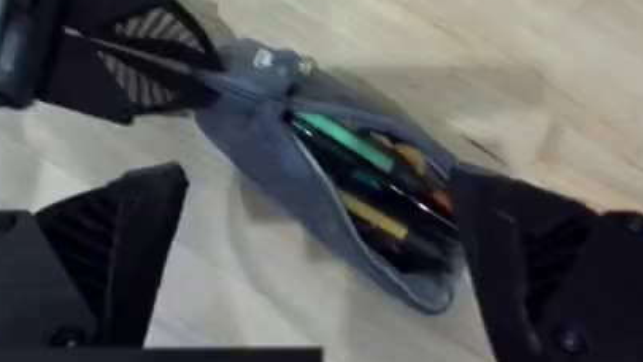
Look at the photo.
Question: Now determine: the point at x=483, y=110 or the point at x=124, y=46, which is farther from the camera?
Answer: The point at x=483, y=110

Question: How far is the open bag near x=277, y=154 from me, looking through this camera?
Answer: Approx. 35.6 centimetres

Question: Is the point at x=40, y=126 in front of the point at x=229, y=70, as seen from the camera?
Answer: No

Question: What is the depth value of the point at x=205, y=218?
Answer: Approx. 44.4 centimetres

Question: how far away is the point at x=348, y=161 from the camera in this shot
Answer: Approx. 39.4 centimetres

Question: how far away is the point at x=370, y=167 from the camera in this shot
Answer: Approx. 39.3 centimetres

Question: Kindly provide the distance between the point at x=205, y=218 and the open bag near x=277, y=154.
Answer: Approx. 11.6 centimetres

